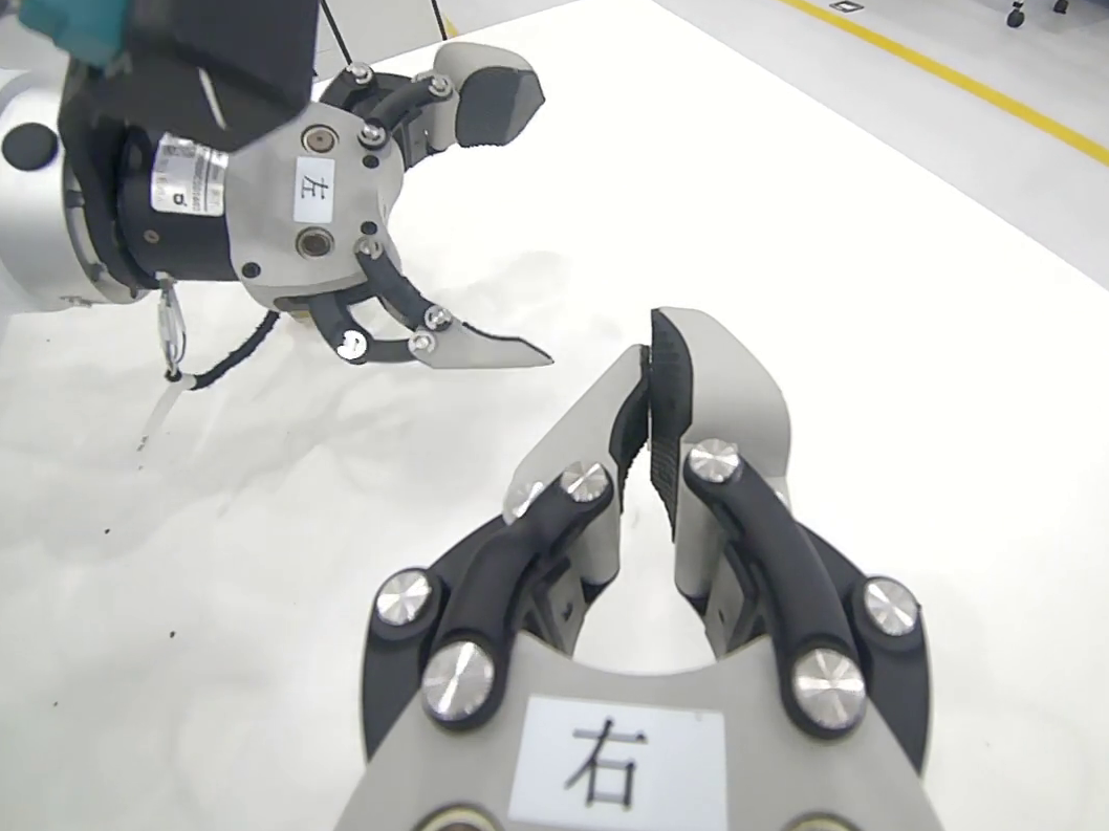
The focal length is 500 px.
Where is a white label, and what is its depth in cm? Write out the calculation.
Location: (312, 200)
Opposite edges: (312, 224), (316, 158)
Apparent span = √((316 − 312)² + (224 − 158)²) = 66 px
True span ≈ 2.4 cm
Depth = focal length × true span ÷ apparent span = 500 × 2.4 ÷ 66 = 18.2 cm
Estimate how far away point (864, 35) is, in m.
2.010
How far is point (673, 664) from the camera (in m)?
0.169
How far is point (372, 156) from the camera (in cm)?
18.5
